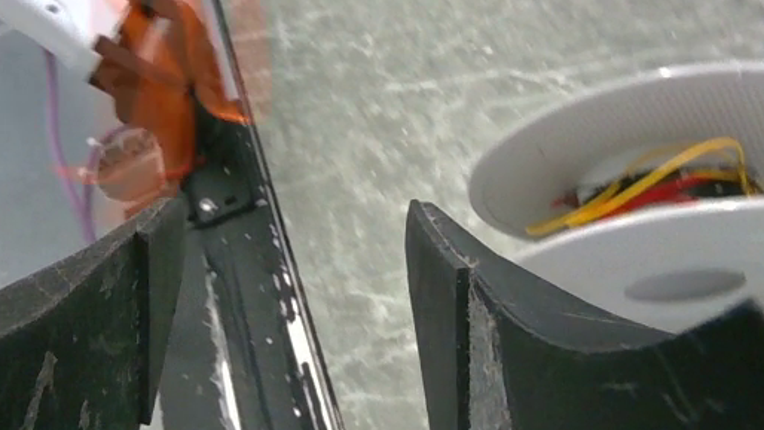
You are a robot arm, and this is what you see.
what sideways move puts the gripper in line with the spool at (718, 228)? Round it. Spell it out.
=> Right by sixteen centimetres
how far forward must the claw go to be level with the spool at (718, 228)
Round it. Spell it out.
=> Five centimetres
